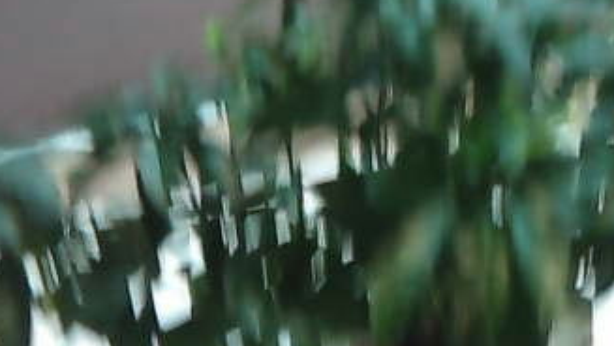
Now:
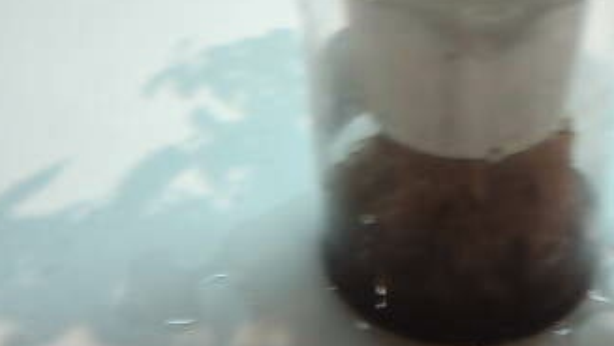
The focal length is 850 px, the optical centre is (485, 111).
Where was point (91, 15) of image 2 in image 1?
hidden
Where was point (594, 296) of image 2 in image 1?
out of view
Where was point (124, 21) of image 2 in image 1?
hidden
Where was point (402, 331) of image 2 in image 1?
out of view
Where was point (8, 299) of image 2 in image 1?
out of view
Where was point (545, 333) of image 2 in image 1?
out of view
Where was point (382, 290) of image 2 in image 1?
out of view
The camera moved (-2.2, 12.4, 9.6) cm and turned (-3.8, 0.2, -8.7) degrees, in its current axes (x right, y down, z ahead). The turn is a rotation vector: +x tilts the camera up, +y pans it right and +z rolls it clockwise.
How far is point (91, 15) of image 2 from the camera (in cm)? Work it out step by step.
In image 1: hidden, so can't triangulate
Depth by eye ≈ 45.5 cm
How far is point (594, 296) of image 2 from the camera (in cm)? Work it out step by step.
In image 1: out of view, so can't triangulate
Depth by eye ≈ 30.1 cm
